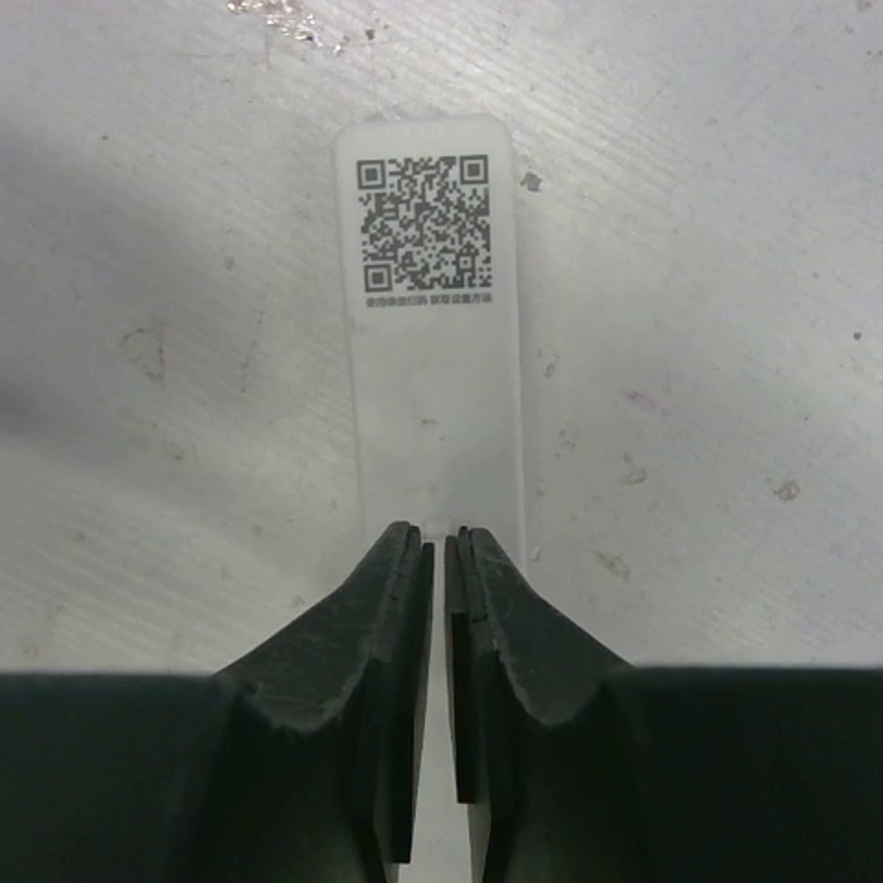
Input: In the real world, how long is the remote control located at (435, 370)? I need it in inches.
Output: approximately 3.3 inches
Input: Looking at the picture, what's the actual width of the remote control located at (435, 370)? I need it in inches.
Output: approximately 1.3 inches
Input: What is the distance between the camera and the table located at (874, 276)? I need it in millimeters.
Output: approximately 177 millimeters
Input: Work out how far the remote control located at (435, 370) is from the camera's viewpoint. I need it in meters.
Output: approximately 0.163 meters
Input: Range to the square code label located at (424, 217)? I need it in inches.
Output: approximately 6.1 inches
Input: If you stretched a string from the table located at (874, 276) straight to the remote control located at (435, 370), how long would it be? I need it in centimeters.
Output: approximately 10.1 centimeters
